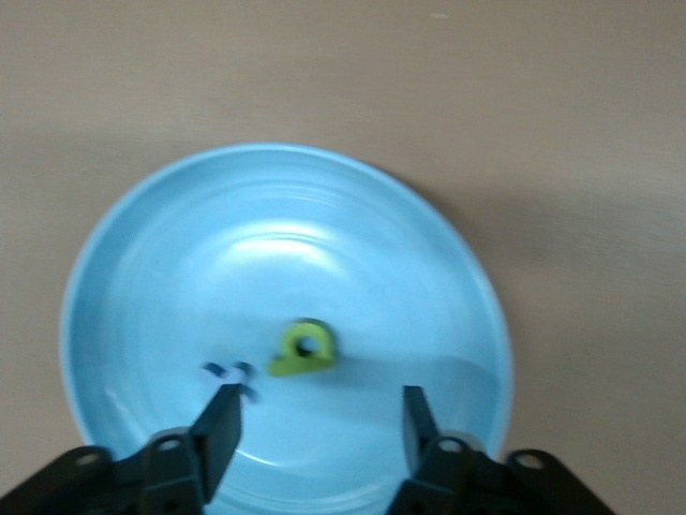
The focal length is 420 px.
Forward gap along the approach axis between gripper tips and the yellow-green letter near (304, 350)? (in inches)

Approx. 1.2 in

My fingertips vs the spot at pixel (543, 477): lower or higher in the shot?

Higher

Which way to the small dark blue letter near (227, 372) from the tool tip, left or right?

Left

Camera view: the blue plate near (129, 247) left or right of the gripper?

Left

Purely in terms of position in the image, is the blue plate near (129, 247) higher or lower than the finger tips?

Higher

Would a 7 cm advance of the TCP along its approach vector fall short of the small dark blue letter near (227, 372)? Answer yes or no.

No

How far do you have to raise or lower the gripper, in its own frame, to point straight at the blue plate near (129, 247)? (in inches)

2.6 in up

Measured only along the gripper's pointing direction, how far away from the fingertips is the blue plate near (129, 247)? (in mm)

Approx. 26 mm

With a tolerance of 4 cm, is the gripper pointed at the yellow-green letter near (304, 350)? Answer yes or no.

Yes

